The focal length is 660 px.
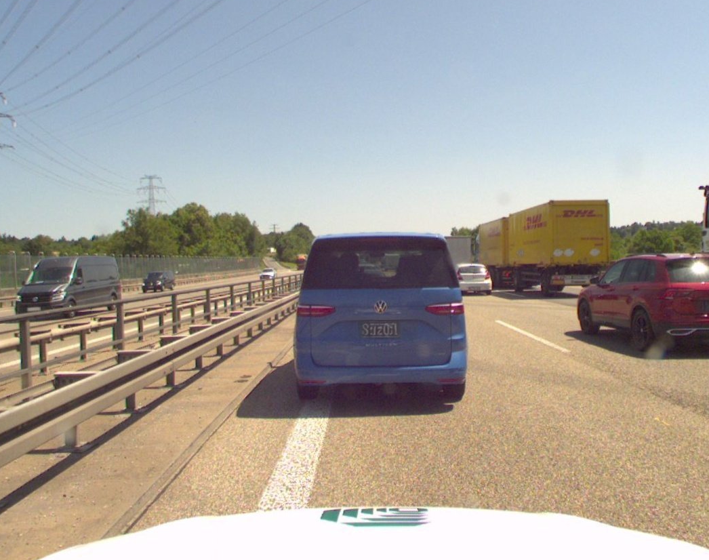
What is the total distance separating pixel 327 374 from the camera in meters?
6.78

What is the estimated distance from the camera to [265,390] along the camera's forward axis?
796cm

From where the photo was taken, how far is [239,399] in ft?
24.1

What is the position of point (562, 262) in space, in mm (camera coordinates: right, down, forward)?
(8762, -762, 27300)

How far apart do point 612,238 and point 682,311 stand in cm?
1800

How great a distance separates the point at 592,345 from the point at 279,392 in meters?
6.38

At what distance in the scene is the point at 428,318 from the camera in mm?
6801

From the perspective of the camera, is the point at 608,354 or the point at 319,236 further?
the point at 608,354

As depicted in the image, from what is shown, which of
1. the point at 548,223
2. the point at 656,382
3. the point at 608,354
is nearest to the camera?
the point at 656,382

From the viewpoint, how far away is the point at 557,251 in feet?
89.5

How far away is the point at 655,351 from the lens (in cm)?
1080

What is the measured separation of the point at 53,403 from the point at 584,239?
25923 millimetres

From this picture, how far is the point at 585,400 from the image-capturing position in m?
7.10

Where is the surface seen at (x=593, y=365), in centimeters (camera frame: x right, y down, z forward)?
(350, 122, 953)

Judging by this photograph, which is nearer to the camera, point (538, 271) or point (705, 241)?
point (705, 241)

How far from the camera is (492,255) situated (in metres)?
39.3

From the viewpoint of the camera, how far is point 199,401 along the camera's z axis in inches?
276

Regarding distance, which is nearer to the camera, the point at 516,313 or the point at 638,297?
the point at 638,297

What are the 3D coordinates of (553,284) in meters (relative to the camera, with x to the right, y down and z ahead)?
(8.48, 0.15, 27.64)

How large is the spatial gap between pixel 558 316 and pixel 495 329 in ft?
12.4

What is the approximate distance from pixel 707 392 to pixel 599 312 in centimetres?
554

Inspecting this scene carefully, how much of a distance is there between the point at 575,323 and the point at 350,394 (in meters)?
10.5

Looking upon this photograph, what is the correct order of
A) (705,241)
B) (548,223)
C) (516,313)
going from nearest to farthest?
(705,241), (516,313), (548,223)
